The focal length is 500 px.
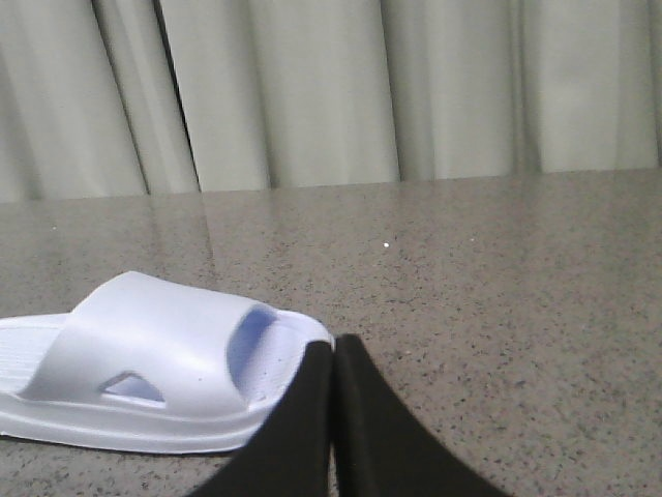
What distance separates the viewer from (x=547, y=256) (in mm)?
389

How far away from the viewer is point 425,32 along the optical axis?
1.889 ft

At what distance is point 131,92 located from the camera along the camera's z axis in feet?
2.134

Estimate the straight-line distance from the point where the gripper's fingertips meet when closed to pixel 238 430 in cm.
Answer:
12.6

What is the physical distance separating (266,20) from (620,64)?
40.2cm

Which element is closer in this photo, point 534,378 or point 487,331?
point 534,378

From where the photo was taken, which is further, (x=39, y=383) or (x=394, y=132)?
(x=394, y=132)

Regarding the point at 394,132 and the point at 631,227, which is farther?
the point at 394,132

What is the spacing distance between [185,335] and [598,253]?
1.013 ft

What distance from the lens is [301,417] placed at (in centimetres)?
8.0

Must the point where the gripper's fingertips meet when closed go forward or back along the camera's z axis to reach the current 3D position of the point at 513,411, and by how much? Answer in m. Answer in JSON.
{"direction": "forward", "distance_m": 0.121}

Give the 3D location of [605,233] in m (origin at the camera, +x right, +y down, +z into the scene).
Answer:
(0.222, -0.003, 0.419)

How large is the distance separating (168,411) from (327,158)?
45.9cm

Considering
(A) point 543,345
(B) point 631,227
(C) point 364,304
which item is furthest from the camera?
(B) point 631,227

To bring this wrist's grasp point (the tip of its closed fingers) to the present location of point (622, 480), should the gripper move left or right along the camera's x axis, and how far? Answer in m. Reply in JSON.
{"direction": "right", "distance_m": 0.111}

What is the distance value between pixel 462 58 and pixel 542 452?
0.465 meters

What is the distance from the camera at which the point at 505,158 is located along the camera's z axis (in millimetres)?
610

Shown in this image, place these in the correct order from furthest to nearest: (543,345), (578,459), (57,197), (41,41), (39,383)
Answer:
(57,197) > (41,41) > (543,345) > (39,383) > (578,459)

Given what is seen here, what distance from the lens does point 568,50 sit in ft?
1.835

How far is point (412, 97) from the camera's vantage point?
23.95 inches

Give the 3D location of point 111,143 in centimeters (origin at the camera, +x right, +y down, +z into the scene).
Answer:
(-29.2, -12.3, 66.7)

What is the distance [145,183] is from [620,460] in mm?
632

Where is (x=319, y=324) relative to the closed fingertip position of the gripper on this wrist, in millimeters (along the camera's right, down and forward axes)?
(-9, 15, 154)

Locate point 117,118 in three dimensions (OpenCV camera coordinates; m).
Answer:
(-0.281, -0.154, 0.660)

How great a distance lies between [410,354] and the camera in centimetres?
28.7

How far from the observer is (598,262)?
1.220 feet

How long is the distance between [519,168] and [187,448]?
0.520 m
